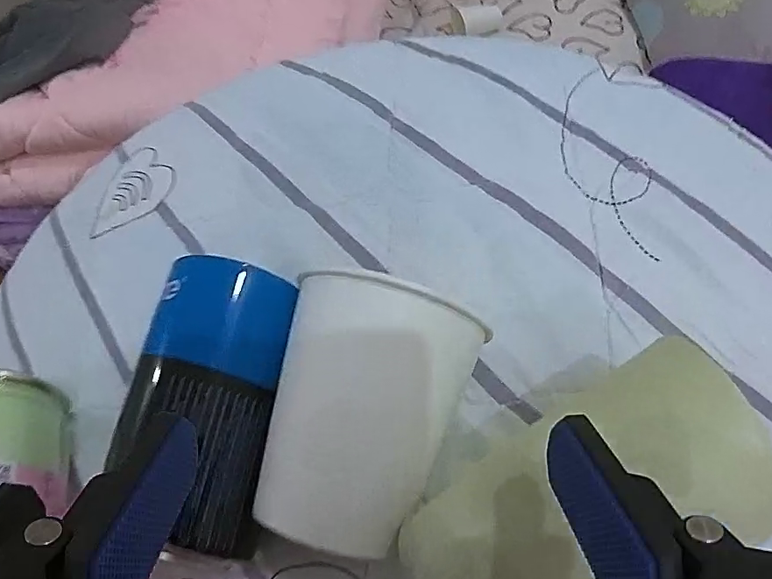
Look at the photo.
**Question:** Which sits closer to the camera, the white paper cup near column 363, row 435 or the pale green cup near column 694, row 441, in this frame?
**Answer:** pale green cup

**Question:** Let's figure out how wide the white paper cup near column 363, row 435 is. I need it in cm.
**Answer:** 5.7

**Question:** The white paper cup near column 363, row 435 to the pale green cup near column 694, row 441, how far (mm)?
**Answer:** 95

